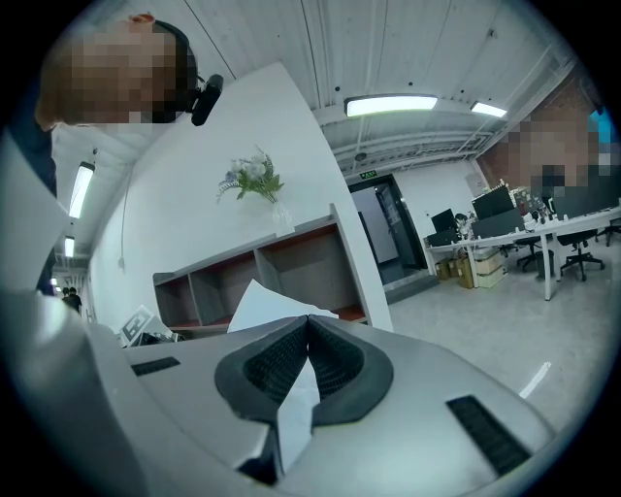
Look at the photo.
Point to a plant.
(256, 180)
